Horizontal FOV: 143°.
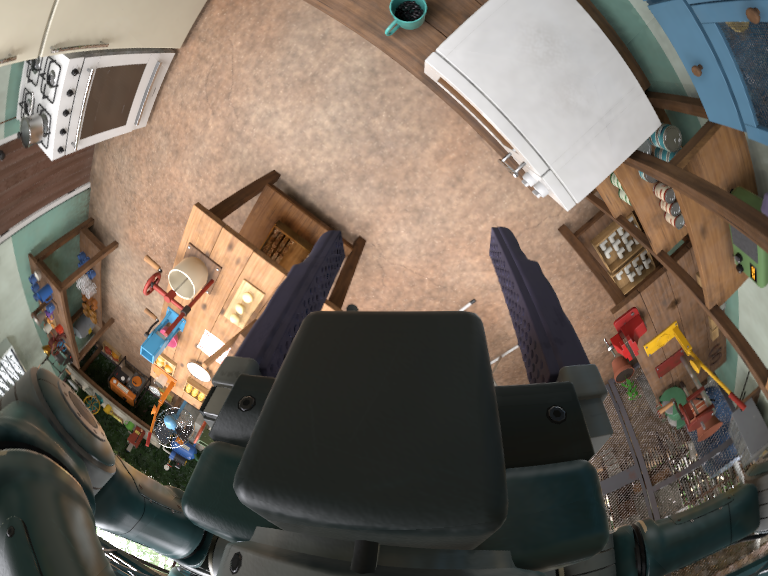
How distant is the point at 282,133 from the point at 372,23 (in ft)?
3.830

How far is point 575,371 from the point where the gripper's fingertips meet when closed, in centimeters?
11.2

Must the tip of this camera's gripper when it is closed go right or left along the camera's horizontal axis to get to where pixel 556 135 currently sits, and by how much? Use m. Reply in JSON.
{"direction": "right", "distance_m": 0.345}

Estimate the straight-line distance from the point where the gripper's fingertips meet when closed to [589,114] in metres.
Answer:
0.626

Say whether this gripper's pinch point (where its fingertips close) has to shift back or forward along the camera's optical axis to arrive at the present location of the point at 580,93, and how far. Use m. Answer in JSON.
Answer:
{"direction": "forward", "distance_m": 0.293}

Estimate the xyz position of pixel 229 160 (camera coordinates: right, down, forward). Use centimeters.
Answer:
(-101.9, -84.1, 174.0)

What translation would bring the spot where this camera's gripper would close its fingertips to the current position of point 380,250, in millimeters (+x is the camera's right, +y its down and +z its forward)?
(-40, -220, 1845)

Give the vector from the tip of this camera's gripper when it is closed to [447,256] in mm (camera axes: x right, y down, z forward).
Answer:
(397, -180, 1811)

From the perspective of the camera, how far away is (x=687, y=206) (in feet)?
1.487

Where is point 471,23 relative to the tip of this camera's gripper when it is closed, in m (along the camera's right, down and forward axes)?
(0.150, -0.482, 0.256)

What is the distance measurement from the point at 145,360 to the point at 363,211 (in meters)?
3.861

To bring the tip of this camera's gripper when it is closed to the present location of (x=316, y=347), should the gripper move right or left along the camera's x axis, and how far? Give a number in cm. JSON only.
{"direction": "left", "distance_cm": 2.8}

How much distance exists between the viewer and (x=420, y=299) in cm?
219.7

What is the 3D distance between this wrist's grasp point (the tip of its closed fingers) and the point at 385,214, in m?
1.751

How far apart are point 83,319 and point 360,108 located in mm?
4238

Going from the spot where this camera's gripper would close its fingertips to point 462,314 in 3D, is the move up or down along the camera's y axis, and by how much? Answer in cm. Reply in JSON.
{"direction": "down", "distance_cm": 3.0}

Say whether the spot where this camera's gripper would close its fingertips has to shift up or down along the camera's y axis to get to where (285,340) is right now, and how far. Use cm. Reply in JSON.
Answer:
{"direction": "down", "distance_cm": 4.3}

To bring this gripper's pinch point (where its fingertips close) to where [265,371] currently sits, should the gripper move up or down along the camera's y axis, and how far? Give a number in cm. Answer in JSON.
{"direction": "down", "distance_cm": 5.1}

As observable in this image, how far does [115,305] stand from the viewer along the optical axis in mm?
2795

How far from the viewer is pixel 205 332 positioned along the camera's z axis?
150.8 cm
